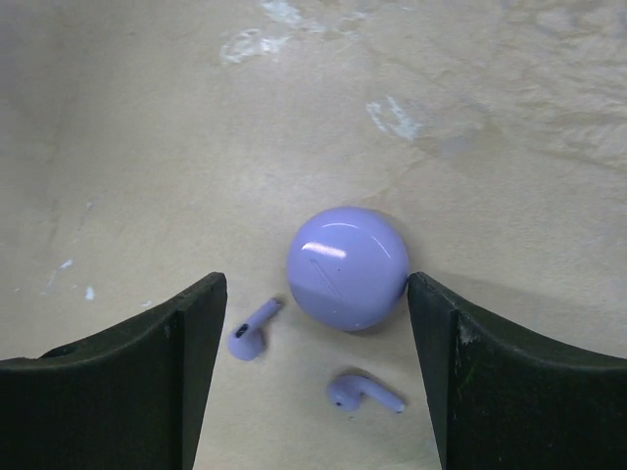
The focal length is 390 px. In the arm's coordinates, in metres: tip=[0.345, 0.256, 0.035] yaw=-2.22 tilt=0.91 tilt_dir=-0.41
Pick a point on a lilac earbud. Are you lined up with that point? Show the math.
Lilac earbud: at (345, 392)
Where the gripper would land if it went straight down: (317, 280)
Offset right in the picture ≈ 0.008 m
Offset up in the picture ≈ -0.048 m
Picture right, in the arm's axes = (cos(yaw), sin(yaw)) = (cos(-2.22), sin(-2.22)) = (-0.605, -0.797)
Picture up, in the arm's axes = (-sin(yaw), cos(yaw)) = (0.797, -0.605)
Move = offset right · picture right + offset up · picture up = 0.008 · (-0.605, -0.797) + (-0.048) · (0.797, -0.605) = (-0.043, 0.023) m
Goal = tip + move = (0.345, 0.256) + (-0.043, 0.023) = (0.302, 0.279) m
Distance to move = √((-0.043)² + 0.023²) = 0.049 m
Lined up (within 0.02 m)? 0.049 ≥ 0.02, so no
